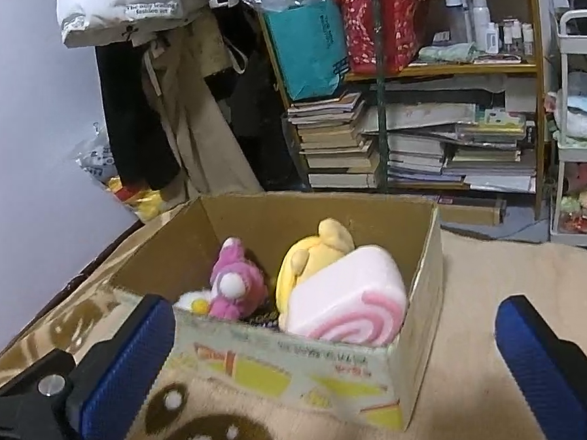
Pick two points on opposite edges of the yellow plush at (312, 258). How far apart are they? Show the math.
Real span ≈ 8.5 cm
Edges: (275, 302), (342, 225)
Apparent span = sqrt((342 - 275)^2 + (302 - 225)^2) = 102 px
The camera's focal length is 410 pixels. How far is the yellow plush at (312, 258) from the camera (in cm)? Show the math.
Distance from the camera = focal length * real span / apparent span = 410 * 8.5 / 102 = 34.2 cm
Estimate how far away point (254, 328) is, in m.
0.228
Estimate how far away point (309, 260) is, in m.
0.322
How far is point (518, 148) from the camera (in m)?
0.958
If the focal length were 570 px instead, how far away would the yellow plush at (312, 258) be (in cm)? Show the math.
Distance from the camera = focal length * real span / apparent span = 570 * 8.5 / 102 = 47.5 cm
